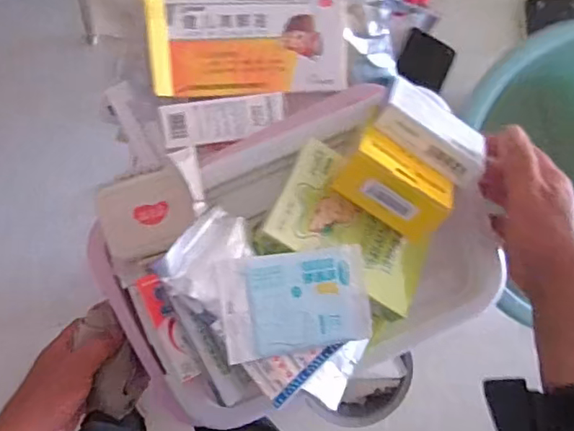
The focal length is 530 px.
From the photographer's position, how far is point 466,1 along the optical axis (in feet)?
2.593

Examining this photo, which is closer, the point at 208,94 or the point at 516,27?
the point at 208,94

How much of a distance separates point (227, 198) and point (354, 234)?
122mm

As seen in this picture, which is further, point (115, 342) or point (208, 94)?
point (208, 94)

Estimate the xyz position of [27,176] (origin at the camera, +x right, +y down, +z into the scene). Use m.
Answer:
(-0.815, -0.114, 1.670)

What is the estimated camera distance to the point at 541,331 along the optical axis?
16.60 inches

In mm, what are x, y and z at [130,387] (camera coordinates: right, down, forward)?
(-151, 166, 490)

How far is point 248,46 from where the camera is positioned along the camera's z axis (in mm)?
584

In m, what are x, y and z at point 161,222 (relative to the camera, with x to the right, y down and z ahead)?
(-0.107, 0.008, 0.449)

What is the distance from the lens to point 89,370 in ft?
1.540

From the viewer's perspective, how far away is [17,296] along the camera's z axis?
5.758ft

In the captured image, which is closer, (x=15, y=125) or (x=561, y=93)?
(x=561, y=93)

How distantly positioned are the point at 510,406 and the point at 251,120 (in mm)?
366

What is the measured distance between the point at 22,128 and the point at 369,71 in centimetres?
121.5

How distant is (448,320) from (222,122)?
1.000 ft

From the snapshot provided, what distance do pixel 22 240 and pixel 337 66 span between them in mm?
1501

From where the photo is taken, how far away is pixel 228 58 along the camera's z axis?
58.0 cm

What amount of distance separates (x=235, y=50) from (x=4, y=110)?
1156 millimetres

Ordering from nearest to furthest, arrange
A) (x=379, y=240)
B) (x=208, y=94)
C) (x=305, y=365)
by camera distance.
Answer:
(x=305, y=365), (x=379, y=240), (x=208, y=94)

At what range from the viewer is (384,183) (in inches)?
16.74

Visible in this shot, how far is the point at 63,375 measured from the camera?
0.456m

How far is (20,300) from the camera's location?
1.759 m

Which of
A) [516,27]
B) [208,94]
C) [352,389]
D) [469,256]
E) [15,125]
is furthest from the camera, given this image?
[15,125]
